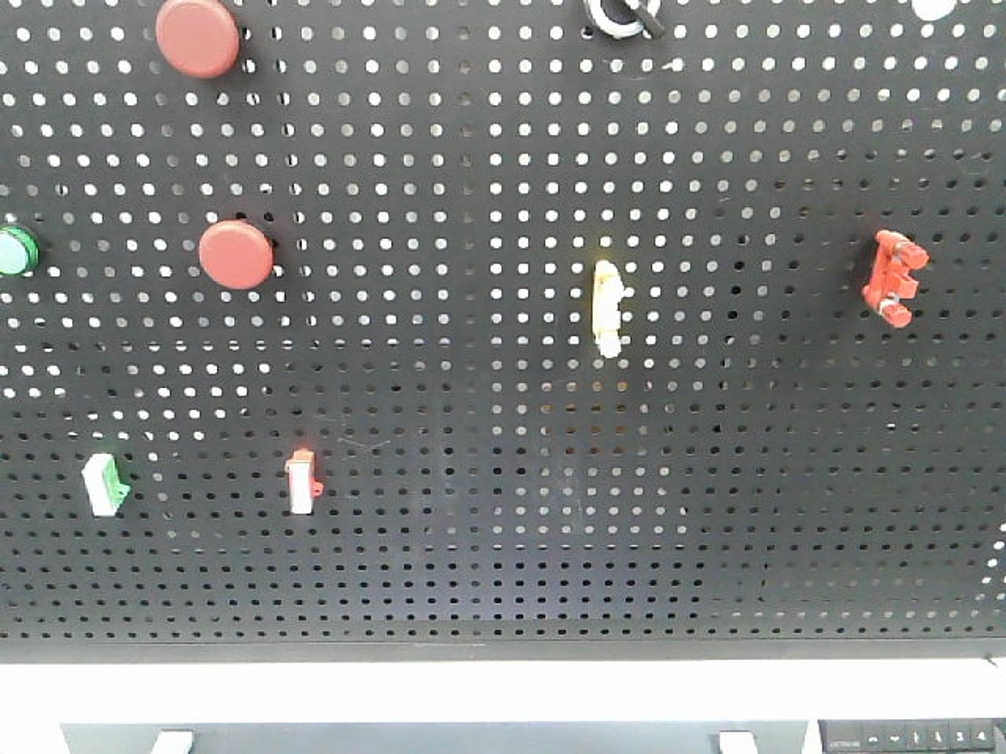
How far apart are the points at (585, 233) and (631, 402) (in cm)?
11.5
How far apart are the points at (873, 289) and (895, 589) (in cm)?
24.2
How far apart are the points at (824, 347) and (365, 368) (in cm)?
28.4
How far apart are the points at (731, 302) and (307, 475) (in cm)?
28.4
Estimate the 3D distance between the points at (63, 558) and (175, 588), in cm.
7.7
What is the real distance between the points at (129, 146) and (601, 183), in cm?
25.6
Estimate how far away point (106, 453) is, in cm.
50.0
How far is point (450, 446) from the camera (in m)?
0.504
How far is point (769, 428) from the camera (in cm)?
50.0
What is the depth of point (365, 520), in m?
0.530
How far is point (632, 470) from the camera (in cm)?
50.9
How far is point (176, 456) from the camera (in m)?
0.505
